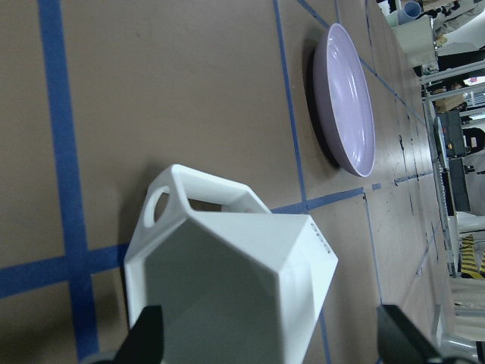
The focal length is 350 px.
Query: Q: how far are the fingertips from the cup at 227,281? Give it in centimetres.
Result: 4.0 centimeters
